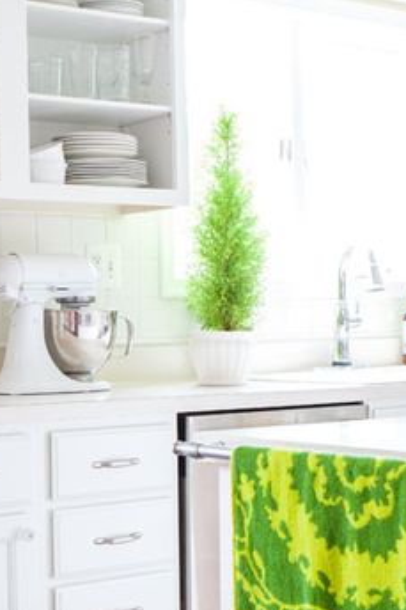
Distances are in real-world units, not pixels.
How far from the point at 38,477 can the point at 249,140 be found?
1.85m

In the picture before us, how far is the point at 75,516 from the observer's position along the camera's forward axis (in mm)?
2920

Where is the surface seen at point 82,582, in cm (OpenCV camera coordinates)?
(-28, 65, 293)

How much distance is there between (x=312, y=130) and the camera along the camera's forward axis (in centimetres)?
458

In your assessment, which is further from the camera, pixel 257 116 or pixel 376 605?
pixel 257 116

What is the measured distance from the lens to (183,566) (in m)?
3.14

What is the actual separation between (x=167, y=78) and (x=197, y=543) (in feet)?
4.29

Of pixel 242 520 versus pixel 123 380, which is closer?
pixel 242 520

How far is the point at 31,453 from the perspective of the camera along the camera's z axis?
9.37ft

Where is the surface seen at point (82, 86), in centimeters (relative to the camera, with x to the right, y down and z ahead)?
(-33, -60, 348)

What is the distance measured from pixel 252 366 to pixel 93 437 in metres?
1.34

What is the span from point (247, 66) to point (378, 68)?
733 millimetres

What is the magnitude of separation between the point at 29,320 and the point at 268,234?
115 cm

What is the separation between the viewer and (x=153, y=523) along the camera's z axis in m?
3.06

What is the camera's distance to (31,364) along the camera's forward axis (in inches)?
122

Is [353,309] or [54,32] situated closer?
[54,32]

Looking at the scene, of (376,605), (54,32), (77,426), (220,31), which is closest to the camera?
(376,605)

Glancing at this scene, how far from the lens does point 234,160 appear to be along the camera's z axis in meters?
3.75

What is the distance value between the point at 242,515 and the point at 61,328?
1.56 meters

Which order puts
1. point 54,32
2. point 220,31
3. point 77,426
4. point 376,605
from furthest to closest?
point 220,31
point 54,32
point 77,426
point 376,605

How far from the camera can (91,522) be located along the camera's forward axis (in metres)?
2.95

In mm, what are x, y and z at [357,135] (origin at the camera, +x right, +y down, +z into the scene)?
(570, -629, 4773)

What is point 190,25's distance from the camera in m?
4.20
